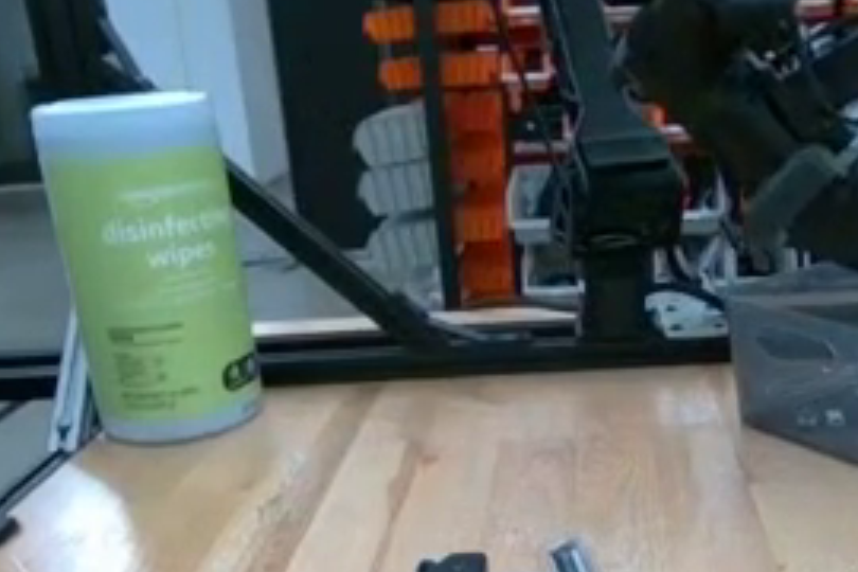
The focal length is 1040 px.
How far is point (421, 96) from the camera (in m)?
2.66
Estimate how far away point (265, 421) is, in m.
0.70
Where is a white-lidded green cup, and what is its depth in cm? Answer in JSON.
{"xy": [125, 144], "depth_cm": 58.7}
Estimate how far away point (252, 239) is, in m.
0.74
